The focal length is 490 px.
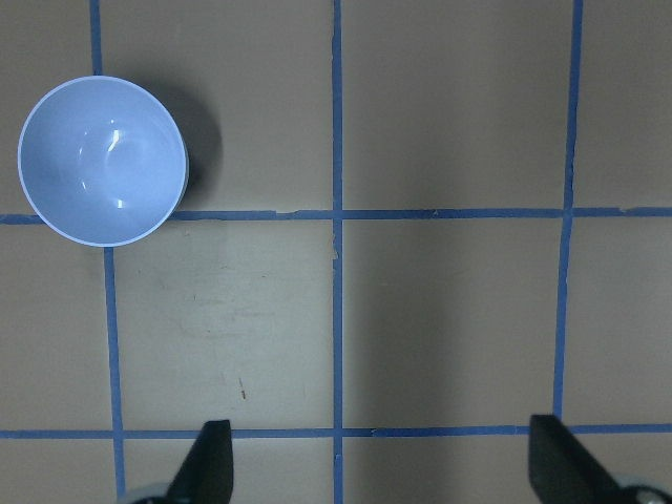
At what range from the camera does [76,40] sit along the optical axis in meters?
0.487

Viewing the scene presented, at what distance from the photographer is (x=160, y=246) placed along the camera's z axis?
511 mm

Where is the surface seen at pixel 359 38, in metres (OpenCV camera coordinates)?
(0.021, -0.217, 0.490)

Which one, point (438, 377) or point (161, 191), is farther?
point (438, 377)

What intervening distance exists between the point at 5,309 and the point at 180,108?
0.283 m

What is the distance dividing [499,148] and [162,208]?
1.135 ft

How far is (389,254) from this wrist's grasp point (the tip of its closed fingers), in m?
0.361

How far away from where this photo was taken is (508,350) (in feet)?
1.732

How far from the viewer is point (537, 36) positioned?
49.2cm

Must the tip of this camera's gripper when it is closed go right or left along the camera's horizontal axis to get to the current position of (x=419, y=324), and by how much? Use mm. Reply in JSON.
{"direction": "right", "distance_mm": 74}

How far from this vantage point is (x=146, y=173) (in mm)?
494

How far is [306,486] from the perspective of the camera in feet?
1.779

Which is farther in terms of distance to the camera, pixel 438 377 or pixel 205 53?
pixel 438 377

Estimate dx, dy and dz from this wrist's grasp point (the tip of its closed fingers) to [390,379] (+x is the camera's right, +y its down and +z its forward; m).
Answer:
(0.043, 0.079, 0.370)

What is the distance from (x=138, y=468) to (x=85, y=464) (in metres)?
0.058

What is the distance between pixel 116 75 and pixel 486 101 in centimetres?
37.7

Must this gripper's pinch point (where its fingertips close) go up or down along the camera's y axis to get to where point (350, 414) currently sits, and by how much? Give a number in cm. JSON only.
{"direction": "down", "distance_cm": 11.8}

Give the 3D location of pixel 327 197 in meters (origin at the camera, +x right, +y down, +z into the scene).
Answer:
(-0.012, -0.058, 0.508)

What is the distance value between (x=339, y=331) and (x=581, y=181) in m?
0.299

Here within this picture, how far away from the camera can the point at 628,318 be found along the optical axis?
0.526 meters

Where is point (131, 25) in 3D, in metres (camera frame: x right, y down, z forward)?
(-0.207, -0.228, 0.486)

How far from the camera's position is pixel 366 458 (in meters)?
0.539

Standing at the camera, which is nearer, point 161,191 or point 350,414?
point 161,191

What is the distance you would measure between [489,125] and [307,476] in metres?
0.426

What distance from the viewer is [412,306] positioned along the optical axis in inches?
20.52
